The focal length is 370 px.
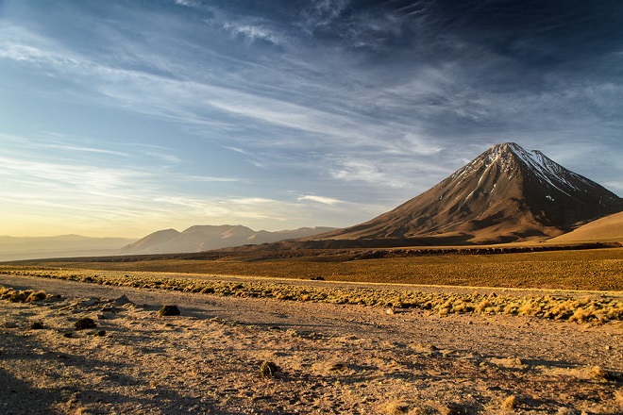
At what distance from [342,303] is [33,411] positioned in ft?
58.8

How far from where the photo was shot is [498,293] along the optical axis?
26734 mm

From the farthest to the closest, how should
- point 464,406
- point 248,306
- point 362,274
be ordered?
point 362,274, point 248,306, point 464,406

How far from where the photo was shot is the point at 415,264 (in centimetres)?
7112

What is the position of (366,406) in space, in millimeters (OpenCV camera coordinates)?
(1054, 3792, 6984)

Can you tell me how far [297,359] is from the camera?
998 cm

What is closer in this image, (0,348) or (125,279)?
(0,348)

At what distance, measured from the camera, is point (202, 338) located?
1280 centimetres

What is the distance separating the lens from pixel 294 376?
342 inches

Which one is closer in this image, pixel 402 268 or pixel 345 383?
pixel 345 383

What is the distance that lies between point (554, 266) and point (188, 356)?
56151mm

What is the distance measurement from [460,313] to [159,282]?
3412 cm

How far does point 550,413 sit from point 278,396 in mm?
4976

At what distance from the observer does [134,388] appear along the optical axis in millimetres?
8141

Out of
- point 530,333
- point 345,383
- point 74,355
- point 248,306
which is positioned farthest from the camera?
point 248,306

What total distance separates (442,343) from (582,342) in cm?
419

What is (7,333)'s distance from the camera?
13.9 metres

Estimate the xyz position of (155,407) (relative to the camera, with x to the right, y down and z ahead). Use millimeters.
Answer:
(-3016, 3873, 7066)

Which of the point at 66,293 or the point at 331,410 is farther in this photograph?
the point at 66,293

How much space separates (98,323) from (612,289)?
37.0 m

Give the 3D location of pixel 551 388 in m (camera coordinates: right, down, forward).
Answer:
(4.91, 3.69, 7.48)

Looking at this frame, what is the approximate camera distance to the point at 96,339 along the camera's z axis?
1282 centimetres

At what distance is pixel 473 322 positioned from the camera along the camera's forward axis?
51.2 feet
